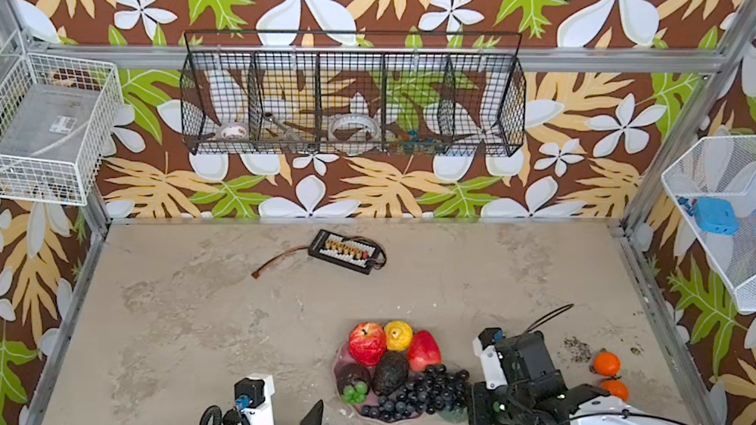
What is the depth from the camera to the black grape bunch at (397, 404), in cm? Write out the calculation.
Edge pixels: (367, 404), (427, 404)
Real span ≈ 9.9 cm
Apparent span = 427 - 367 = 60 px
Focal length ≈ 550 px
Depth = focal length · real span / apparent span = 550 · 9.9 / 60 = 90.8 cm
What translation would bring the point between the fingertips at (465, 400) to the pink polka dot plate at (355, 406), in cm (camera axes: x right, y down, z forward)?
-18.3, 1.0, 0.1
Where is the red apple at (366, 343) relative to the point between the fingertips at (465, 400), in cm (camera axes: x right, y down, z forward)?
-16.3, -9.2, 1.9
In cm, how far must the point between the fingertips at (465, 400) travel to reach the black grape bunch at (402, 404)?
10.8
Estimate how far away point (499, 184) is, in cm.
119.2
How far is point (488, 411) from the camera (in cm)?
81.8
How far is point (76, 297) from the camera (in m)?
1.146
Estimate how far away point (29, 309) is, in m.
0.990
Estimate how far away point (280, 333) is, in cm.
105.0
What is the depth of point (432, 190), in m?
1.201
